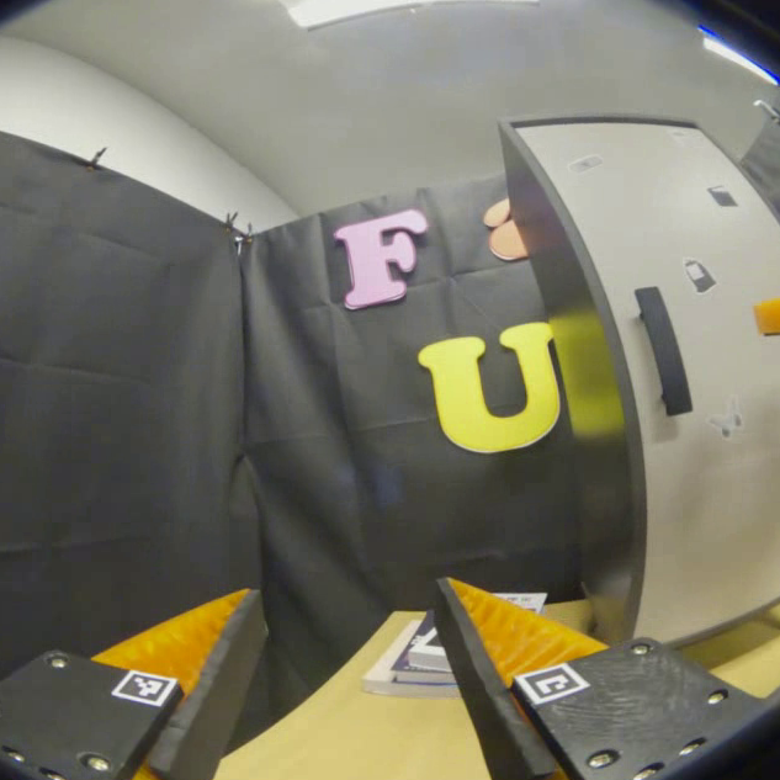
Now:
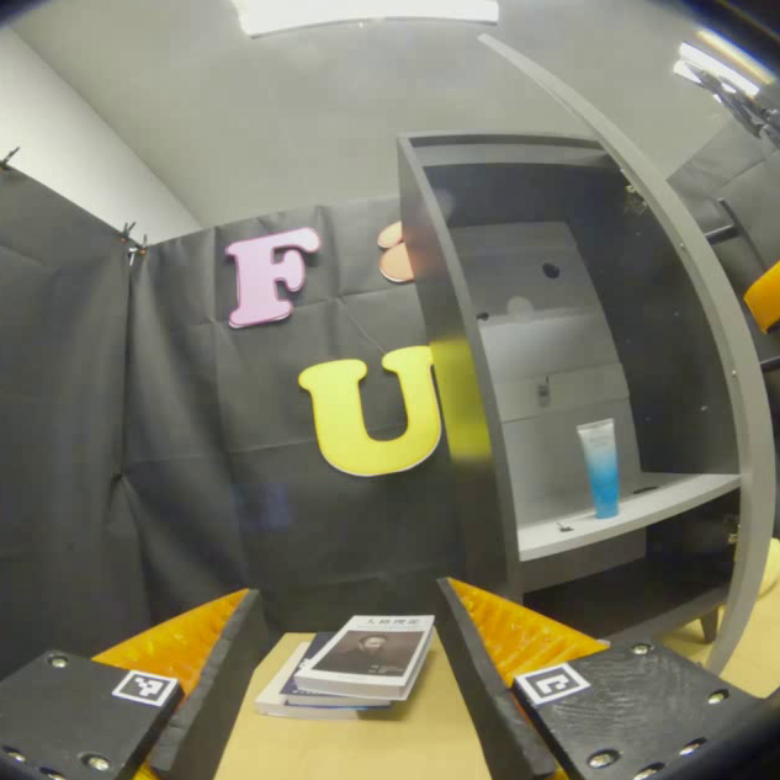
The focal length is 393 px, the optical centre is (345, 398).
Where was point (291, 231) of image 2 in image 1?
[396, 213]
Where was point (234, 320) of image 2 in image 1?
[350, 302]
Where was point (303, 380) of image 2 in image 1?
[422, 358]
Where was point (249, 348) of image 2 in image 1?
[366, 328]
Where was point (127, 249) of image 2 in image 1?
[233, 238]
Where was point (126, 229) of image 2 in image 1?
[229, 219]
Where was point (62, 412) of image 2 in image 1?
[183, 396]
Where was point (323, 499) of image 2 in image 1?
[444, 476]
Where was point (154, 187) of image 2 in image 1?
[247, 178]
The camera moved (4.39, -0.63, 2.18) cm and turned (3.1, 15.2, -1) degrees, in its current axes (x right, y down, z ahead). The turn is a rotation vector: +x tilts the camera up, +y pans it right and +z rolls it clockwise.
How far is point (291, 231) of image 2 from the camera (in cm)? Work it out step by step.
Same point in image 1: (396, 213)
Lens distortion: too large to triangulate
Estimated depth ≈ 120.5 cm
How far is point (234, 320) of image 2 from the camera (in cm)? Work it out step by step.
Same point in image 1: (350, 302)
Lens distortion: too large to triangulate
Estimated depth ≈ 110.9 cm
